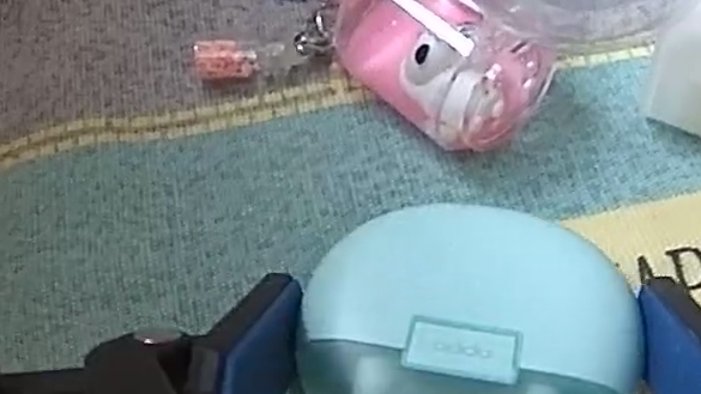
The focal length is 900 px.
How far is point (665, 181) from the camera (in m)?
0.18
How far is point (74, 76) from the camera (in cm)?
19.7
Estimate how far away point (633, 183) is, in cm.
18.4
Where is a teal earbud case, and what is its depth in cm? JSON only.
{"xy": [463, 343], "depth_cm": 12.7}
